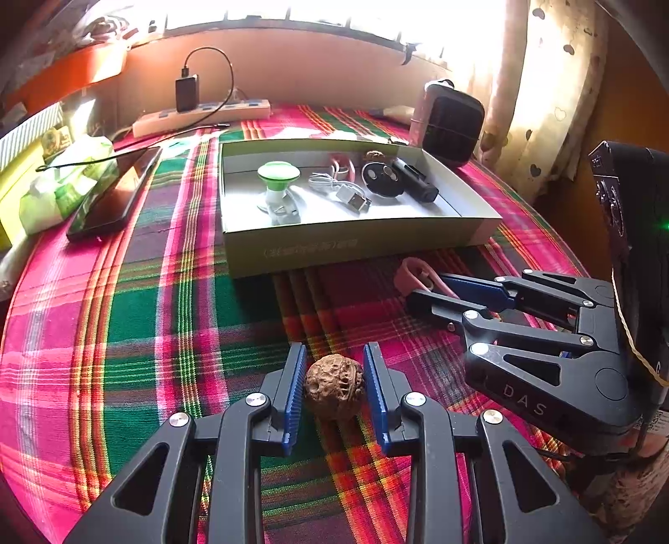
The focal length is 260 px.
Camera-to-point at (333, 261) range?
16.7 centimeters.
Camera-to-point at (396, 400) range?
7.9 centimeters.
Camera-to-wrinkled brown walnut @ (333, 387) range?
9.7 centimeters.
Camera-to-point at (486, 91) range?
40.8 centimeters.
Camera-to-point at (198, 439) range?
6.1 centimeters.
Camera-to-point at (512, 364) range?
8.1 centimeters.
